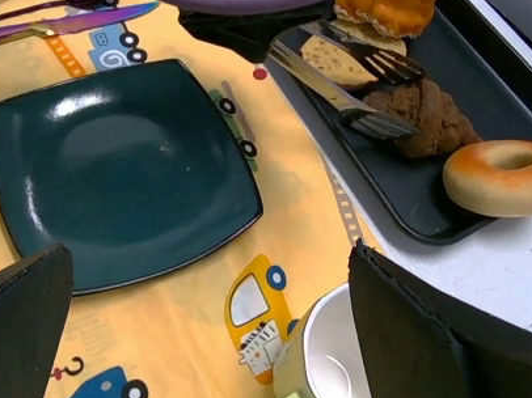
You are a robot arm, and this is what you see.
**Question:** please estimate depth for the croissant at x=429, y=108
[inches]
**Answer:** 16.9 inches.

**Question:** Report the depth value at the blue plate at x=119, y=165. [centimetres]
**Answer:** 39.9 centimetres.

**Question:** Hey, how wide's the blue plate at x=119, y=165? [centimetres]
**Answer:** 18.5 centimetres.

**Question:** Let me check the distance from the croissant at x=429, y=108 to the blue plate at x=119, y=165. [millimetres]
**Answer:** 260 millimetres.

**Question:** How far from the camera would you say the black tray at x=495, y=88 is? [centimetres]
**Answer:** 52.4 centimetres.

